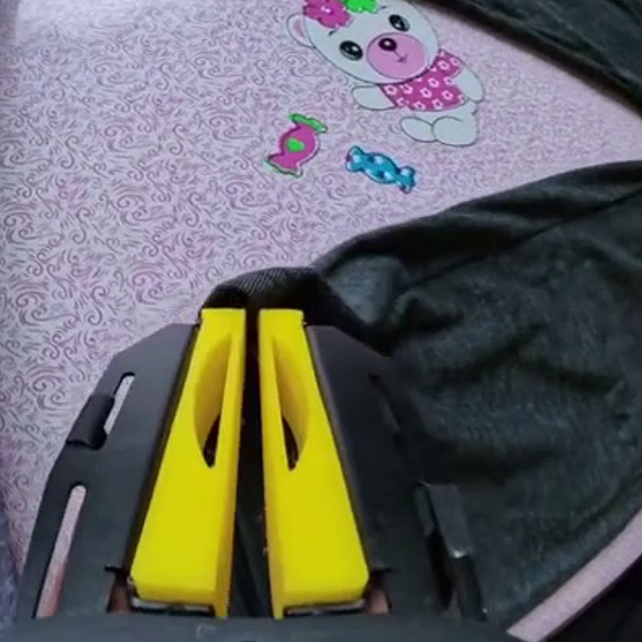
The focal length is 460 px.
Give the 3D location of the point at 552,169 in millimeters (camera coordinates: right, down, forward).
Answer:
(164, -105, 290)

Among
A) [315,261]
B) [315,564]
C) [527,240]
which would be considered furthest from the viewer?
[527,240]

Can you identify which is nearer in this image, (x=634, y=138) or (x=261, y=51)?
(x=261, y=51)

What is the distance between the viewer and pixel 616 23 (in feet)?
1.212

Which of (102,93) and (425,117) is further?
(425,117)

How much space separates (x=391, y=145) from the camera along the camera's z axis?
238 mm

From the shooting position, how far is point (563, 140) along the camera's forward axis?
300 mm

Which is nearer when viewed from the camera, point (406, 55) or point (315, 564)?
point (315, 564)

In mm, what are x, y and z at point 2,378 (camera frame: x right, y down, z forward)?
(-126, 23, 152)

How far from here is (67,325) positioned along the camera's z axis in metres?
0.165

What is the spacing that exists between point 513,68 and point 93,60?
0.911 ft

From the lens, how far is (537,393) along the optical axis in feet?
0.885

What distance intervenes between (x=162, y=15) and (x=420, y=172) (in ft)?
0.531

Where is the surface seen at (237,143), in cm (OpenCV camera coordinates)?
(-3.8, -8.4, 20.4)

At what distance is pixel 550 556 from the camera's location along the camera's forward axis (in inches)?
9.89

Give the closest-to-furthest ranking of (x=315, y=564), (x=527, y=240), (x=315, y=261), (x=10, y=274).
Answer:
(x=315, y=564) → (x=10, y=274) → (x=315, y=261) → (x=527, y=240)

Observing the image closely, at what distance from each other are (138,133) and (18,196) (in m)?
0.061

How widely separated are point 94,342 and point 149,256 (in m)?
0.043

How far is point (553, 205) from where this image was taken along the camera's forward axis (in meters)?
0.282

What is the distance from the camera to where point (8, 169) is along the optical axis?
160 millimetres

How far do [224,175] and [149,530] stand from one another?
6.65 inches

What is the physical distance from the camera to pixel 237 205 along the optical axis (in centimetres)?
20.1

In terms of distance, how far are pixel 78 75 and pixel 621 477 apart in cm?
41.3
